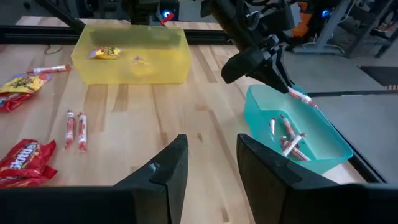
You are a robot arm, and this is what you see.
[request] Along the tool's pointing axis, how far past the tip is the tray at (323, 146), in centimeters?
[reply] Something like 23.6 cm.
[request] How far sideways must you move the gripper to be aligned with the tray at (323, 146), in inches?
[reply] Estimate: 8.8 in right.
